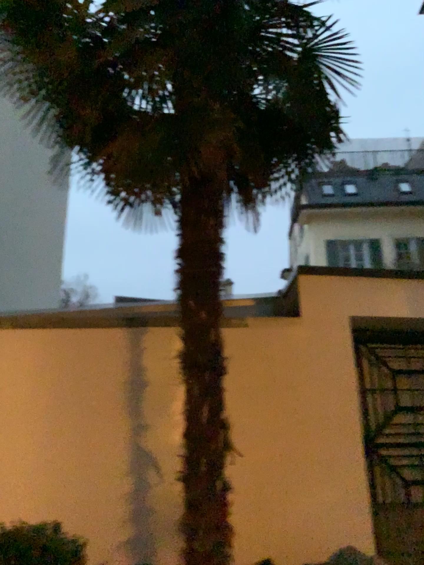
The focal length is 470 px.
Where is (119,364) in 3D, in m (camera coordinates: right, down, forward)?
(-0.73, 0.69, 3.74)

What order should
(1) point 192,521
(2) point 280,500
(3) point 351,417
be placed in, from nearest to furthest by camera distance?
1. (1) point 192,521
2. (2) point 280,500
3. (3) point 351,417

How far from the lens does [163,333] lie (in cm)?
387

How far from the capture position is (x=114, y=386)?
3.68 metres

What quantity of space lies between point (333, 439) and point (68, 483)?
1995 mm

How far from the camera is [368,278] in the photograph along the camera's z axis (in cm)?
416

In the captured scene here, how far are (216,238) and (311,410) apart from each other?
5.14 ft

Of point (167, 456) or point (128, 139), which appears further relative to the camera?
point (167, 456)

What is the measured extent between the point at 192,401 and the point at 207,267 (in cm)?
89

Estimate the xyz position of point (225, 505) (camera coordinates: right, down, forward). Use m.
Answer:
(0.08, 1.36, 2.82)

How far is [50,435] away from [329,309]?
2415 millimetres

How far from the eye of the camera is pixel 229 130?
2.98 m

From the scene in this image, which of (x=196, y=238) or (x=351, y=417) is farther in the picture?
(x=351, y=417)

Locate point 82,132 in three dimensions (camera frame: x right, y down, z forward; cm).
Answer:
(-92, -102, 337)

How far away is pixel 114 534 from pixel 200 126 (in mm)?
2813

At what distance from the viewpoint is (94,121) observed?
10.3 feet

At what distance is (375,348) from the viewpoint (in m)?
4.35

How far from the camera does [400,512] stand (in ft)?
12.9

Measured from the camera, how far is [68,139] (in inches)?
140

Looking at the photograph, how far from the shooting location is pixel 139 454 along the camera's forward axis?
352cm

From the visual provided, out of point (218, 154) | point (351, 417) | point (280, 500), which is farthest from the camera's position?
point (351, 417)

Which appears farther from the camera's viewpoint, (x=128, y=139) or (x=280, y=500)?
(x=280, y=500)

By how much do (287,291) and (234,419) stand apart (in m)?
1.16
